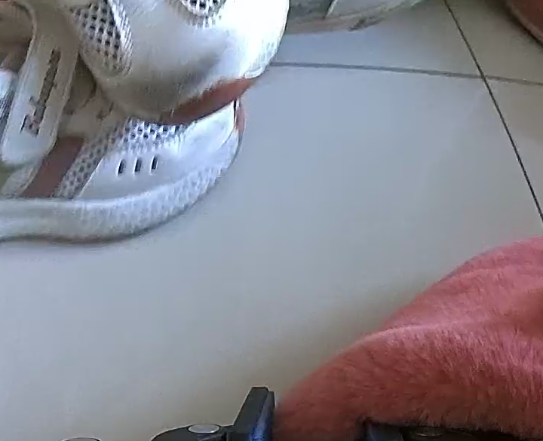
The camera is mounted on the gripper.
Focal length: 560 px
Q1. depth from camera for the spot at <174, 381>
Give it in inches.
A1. 7.5 inches

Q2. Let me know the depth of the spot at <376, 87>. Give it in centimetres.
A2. 28.1 centimetres

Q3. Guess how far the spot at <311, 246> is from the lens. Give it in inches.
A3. 8.9 inches

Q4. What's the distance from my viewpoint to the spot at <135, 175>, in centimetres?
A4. 20.0 centimetres

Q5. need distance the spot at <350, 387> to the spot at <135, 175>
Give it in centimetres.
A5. 11.2 centimetres

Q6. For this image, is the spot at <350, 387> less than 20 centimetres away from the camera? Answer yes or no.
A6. yes

